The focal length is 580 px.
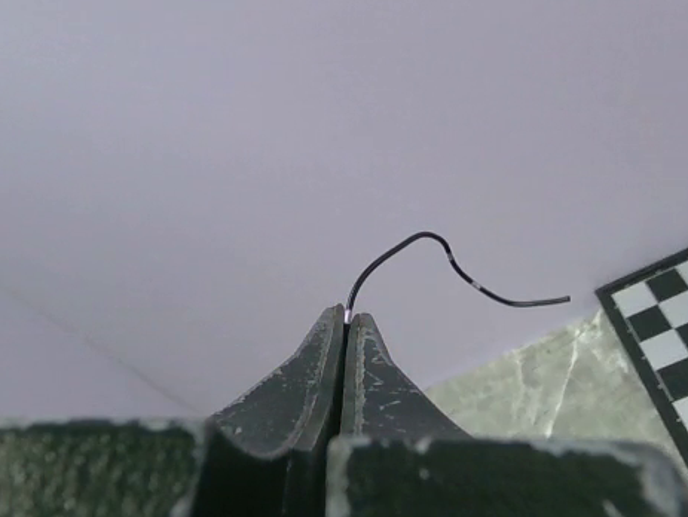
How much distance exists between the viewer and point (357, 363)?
4.08 inches

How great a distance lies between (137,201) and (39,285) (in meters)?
0.156

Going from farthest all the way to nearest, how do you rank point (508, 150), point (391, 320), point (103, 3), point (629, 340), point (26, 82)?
1. point (391, 320)
2. point (629, 340)
3. point (508, 150)
4. point (26, 82)
5. point (103, 3)

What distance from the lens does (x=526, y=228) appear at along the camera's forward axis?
583 millimetres

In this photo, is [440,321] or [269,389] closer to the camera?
[269,389]

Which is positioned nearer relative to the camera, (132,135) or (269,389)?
(269,389)

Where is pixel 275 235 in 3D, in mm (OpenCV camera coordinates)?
(-66, -23, 576)

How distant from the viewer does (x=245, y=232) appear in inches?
22.51

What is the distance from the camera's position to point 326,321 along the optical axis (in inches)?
5.17

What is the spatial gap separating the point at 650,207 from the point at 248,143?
1.315ft

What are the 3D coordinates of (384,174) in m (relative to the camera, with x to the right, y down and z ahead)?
(0.037, -0.077, 0.536)

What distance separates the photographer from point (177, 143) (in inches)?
19.98

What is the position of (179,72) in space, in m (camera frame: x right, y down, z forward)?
(-0.131, -0.149, 0.469)

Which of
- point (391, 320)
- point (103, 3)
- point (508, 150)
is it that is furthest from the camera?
point (391, 320)

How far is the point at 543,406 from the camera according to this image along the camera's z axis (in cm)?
61.5

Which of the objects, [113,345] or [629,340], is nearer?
[629,340]

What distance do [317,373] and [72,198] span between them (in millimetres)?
508

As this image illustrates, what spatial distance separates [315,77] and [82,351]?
39.9 centimetres

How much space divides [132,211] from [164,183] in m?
0.045

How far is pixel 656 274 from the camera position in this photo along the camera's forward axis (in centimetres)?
61.2

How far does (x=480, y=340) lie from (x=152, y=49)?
0.464m

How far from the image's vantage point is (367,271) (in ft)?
1.957

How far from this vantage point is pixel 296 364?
10.4 cm
